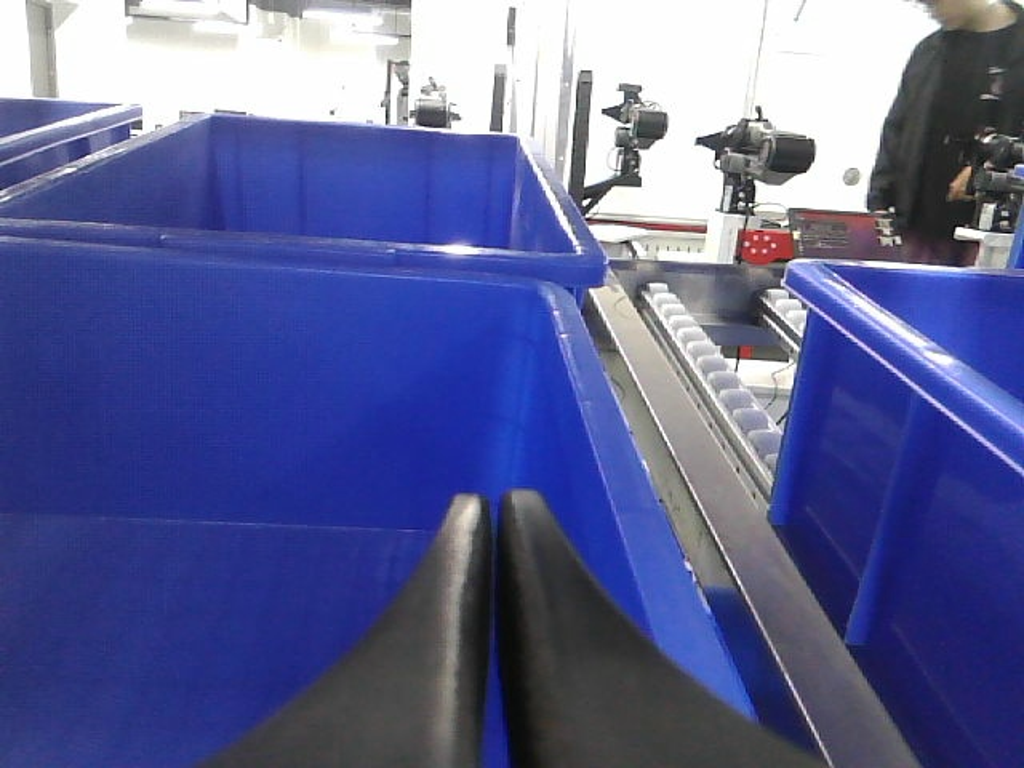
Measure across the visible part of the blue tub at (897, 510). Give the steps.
Actual size ~ 24.2 cm
Edge pixels: (897, 268), (897, 719)
Apparent size = 719 - 268 = 451 px
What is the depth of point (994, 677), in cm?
31.3
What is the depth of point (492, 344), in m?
0.422
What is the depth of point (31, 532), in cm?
44.0
